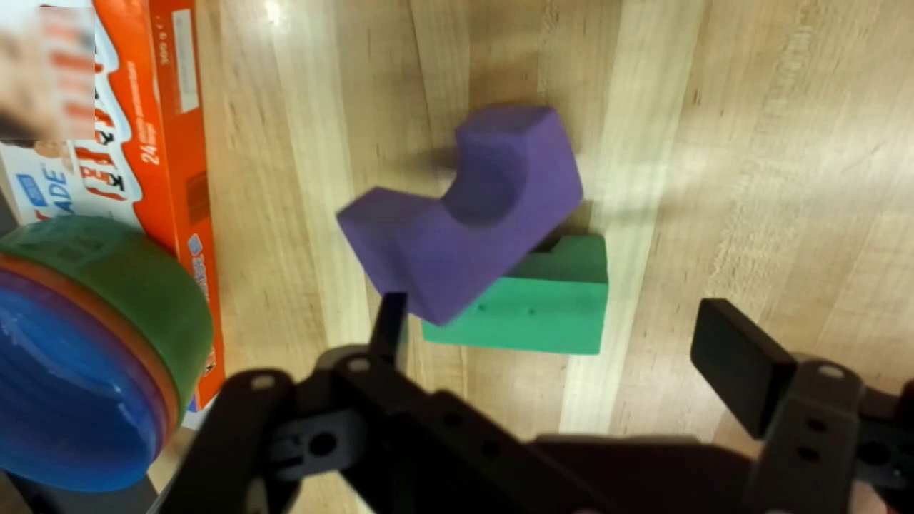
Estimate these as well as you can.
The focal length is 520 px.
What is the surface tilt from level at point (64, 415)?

80°

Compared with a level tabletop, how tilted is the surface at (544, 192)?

53°

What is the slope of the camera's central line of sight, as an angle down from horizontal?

56°

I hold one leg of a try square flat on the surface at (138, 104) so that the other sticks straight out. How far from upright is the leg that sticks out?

7°

